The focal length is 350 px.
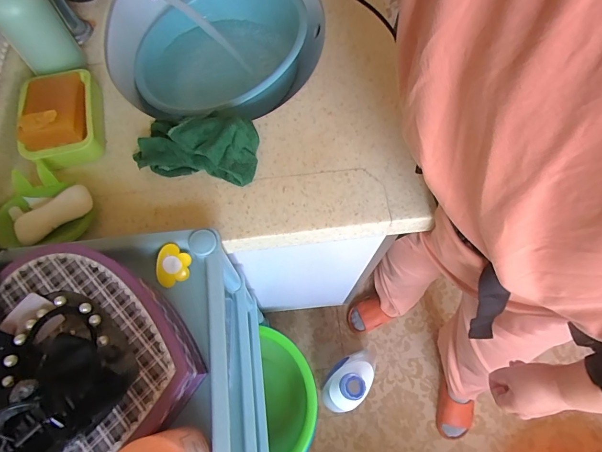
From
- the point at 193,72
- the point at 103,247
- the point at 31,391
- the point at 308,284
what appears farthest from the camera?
the point at 308,284

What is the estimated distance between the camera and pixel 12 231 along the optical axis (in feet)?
1.372

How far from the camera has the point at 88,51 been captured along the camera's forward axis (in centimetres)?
54.2

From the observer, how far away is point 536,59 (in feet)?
0.647

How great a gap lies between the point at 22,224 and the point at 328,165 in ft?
1.197

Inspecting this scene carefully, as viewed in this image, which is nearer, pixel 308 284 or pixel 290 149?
pixel 290 149

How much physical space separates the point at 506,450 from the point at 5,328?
1255mm

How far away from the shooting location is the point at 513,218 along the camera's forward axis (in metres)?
0.271

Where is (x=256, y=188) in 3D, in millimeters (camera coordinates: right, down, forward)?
(-57, -47, 448)

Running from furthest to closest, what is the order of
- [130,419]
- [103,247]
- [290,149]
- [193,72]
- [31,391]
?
[193,72] > [290,149] > [103,247] > [130,419] > [31,391]

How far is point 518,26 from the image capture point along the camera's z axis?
0.199m

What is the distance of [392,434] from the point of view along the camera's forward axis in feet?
3.458

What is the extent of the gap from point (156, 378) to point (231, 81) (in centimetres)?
54.8

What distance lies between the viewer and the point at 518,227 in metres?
0.277

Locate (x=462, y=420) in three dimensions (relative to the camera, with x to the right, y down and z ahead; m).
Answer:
(0.468, 0.564, 1.025)

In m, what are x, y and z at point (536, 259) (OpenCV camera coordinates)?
(0.198, 0.028, 0.296)

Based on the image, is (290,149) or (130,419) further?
(290,149)

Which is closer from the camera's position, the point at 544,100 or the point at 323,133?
the point at 544,100

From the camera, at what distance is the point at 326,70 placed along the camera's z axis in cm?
52.3

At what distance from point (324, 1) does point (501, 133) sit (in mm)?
468

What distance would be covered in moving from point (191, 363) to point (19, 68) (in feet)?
1.567

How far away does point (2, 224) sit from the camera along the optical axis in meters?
0.411

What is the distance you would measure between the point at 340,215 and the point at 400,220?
7.5 centimetres
